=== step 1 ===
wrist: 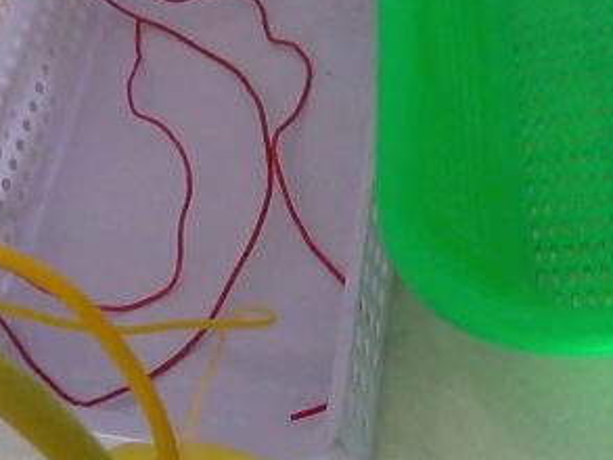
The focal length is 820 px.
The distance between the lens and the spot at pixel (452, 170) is thirty-seven centimetres.
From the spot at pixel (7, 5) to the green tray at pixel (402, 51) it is thirty-one centimetres.
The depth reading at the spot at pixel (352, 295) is thirty-four centimetres.
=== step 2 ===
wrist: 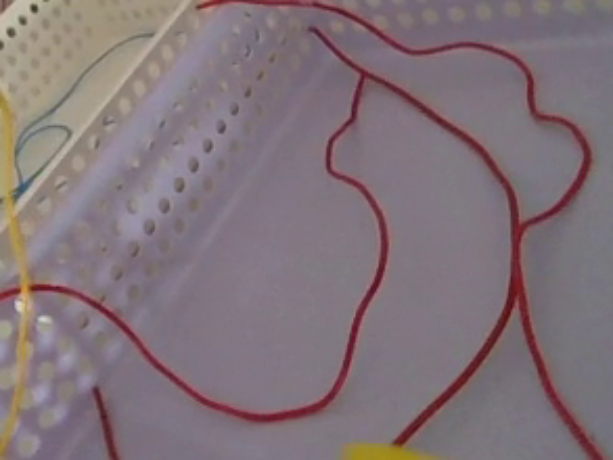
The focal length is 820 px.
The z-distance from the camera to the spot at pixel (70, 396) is thirty-seven centimetres.
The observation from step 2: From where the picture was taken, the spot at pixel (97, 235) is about thirty-eight centimetres away.
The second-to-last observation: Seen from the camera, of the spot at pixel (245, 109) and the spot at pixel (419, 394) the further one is the spot at pixel (245, 109).
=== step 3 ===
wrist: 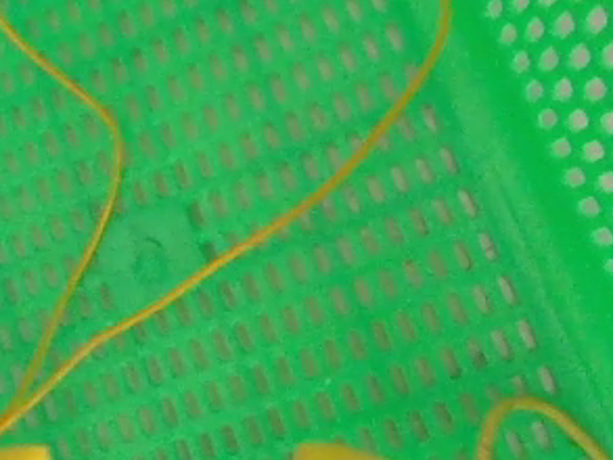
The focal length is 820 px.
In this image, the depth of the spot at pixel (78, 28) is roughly twenty-three centimetres.
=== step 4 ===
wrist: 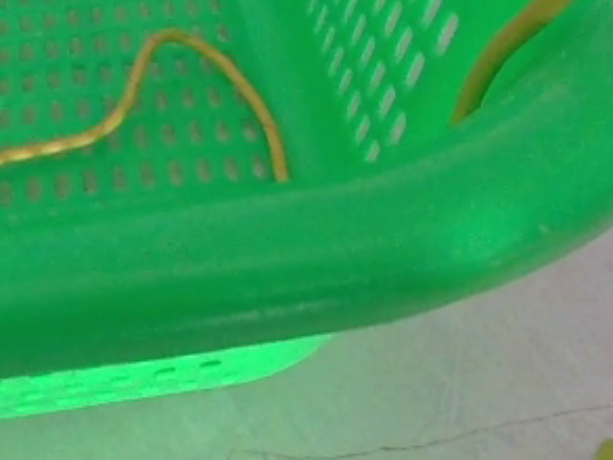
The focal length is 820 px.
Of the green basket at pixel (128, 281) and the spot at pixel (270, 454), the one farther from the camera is the spot at pixel (270, 454).
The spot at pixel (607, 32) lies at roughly nine centimetres from the camera.
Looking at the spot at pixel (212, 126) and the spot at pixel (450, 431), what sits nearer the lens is the spot at pixel (450, 431).
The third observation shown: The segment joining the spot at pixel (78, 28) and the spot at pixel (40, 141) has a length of three centimetres.
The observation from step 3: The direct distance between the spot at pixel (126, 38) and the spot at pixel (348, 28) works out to six centimetres.
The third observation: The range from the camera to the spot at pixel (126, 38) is twenty-three centimetres.
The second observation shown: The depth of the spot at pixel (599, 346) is thirty-one centimetres.
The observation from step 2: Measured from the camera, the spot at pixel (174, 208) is forty-two centimetres away.
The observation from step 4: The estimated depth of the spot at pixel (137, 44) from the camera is twenty-one centimetres.
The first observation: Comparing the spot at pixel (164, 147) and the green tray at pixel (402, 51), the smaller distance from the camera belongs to the green tray at pixel (402, 51).
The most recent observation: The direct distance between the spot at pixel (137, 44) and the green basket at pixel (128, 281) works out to fifteen centimetres.
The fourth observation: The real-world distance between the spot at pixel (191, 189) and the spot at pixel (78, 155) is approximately three centimetres.
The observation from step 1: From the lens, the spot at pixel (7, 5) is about fifty-three centimetres away.
